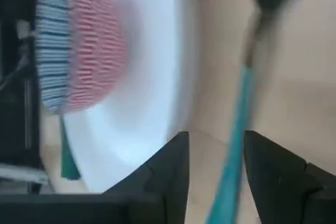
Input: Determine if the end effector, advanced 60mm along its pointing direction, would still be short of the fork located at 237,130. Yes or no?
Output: No
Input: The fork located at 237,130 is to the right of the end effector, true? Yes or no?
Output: Yes
